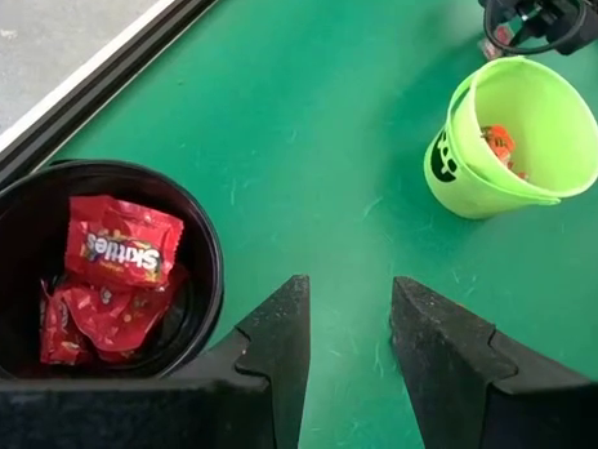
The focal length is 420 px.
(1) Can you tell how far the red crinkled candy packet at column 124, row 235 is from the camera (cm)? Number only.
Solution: 30.0
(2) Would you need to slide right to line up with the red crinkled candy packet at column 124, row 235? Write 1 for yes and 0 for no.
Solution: 0
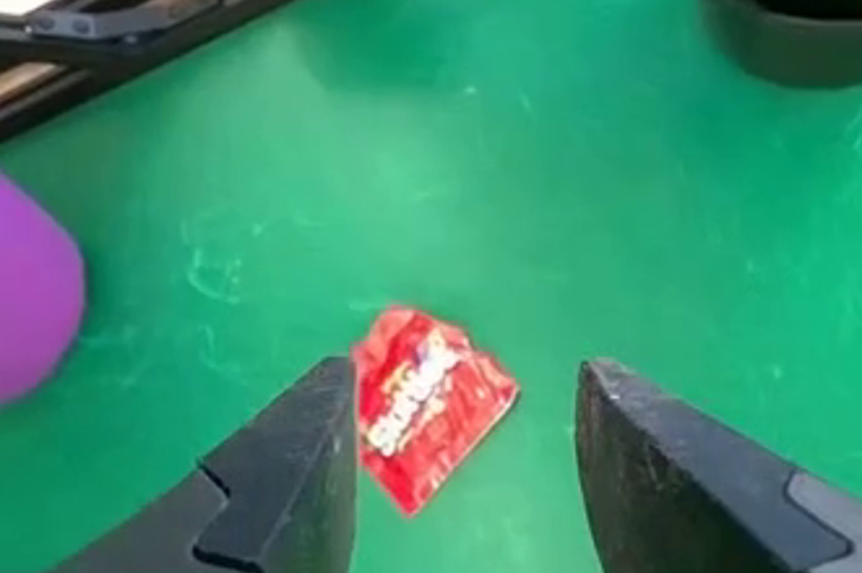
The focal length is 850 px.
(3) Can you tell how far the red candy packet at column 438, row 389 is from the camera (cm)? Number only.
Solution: 39.4
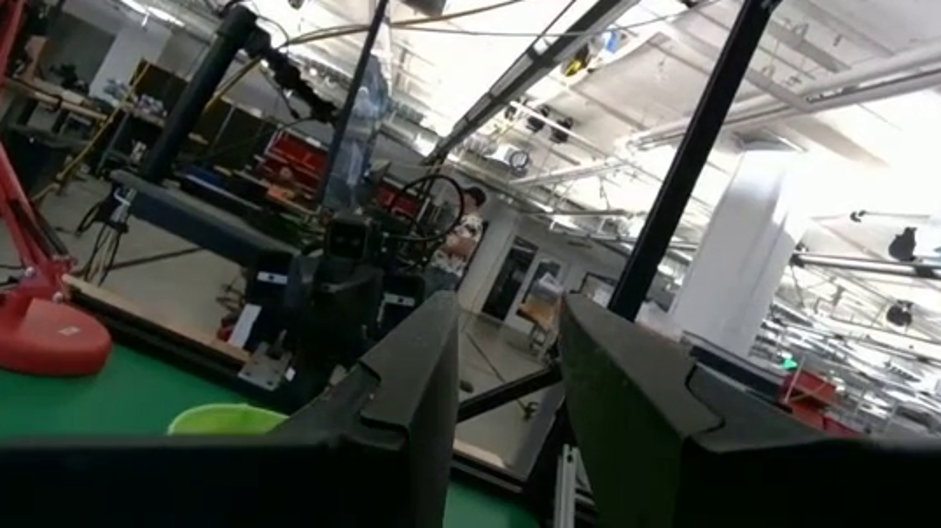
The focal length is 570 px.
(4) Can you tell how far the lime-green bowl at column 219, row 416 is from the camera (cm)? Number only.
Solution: 38.9
